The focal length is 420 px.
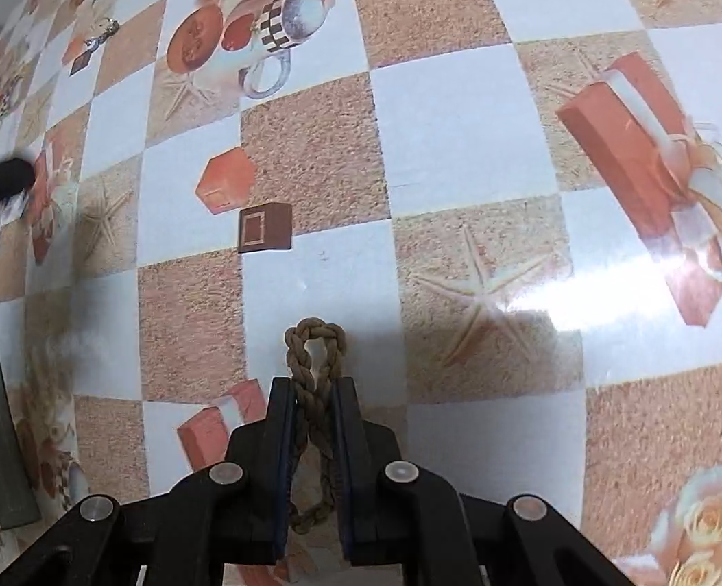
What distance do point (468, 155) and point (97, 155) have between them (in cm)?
21.4

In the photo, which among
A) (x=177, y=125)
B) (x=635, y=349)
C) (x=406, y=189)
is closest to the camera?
(x=635, y=349)

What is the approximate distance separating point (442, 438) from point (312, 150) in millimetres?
120

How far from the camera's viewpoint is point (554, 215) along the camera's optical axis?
13.2cm

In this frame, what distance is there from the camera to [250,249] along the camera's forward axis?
0.550 feet

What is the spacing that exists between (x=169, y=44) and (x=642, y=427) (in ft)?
0.985

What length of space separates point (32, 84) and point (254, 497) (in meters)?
0.420

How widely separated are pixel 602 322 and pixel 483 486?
67 mm

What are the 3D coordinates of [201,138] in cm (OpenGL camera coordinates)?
(-7.6, 7.6, -18.4)

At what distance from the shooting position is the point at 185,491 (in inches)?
2.61

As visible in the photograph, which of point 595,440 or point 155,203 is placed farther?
point 155,203

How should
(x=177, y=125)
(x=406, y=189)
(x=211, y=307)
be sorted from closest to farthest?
(x=406, y=189) → (x=211, y=307) → (x=177, y=125)

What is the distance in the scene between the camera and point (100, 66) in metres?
0.228

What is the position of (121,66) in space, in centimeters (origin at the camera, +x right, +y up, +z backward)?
(-15.6, 15.3, -21.8)

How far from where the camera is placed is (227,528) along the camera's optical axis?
65 millimetres

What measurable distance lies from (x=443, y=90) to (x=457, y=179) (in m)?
0.038

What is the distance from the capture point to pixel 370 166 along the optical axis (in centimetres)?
15.5

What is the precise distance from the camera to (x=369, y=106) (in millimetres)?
158

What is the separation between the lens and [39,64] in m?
0.273

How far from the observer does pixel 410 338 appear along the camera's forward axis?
14.4cm

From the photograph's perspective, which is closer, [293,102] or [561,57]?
[561,57]

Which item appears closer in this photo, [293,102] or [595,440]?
[595,440]

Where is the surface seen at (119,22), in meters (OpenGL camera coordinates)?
(-0.175, 0.206, -0.231)
